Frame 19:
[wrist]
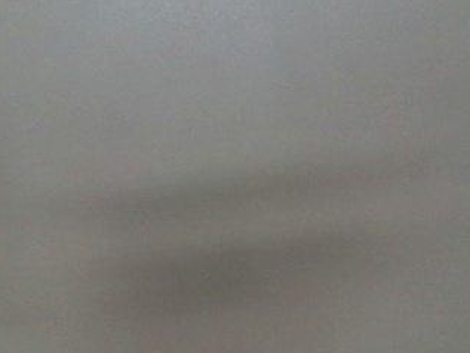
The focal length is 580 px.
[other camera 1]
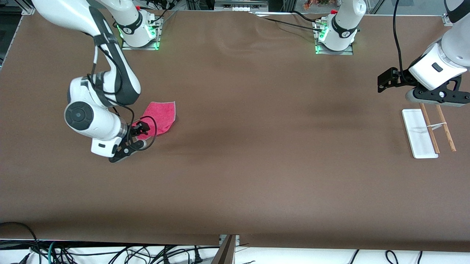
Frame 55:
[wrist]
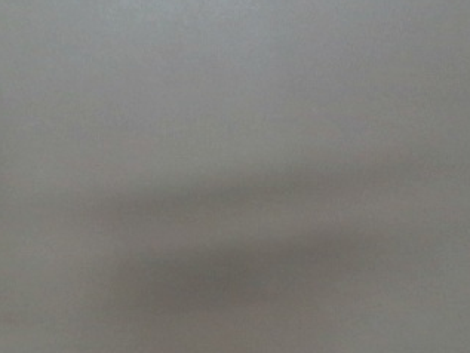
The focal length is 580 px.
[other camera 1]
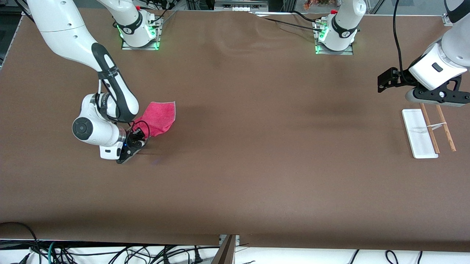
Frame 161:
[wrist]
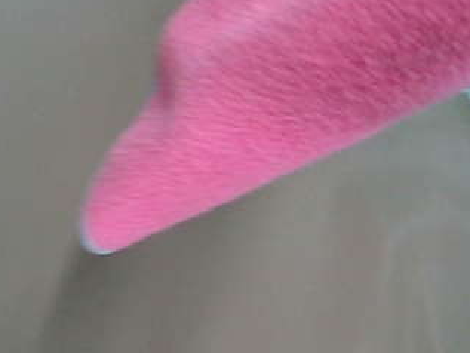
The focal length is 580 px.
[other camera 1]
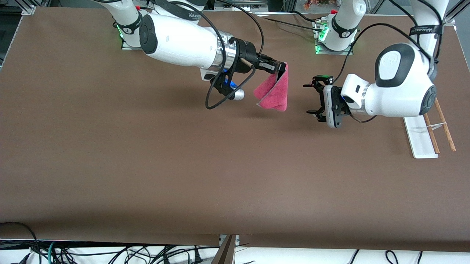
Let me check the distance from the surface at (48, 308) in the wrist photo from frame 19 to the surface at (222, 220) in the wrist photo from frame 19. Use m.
0.202m

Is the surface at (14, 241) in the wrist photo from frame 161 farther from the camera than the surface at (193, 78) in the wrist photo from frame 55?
Nope

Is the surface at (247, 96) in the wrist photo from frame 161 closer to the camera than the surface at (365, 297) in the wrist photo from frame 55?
Yep

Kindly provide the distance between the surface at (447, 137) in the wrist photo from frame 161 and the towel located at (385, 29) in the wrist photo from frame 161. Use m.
0.702m

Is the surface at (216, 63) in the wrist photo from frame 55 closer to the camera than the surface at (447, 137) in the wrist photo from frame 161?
Yep

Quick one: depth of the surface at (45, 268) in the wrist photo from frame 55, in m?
0.577m

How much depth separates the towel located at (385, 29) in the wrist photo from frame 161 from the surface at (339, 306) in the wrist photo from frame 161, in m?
0.397m

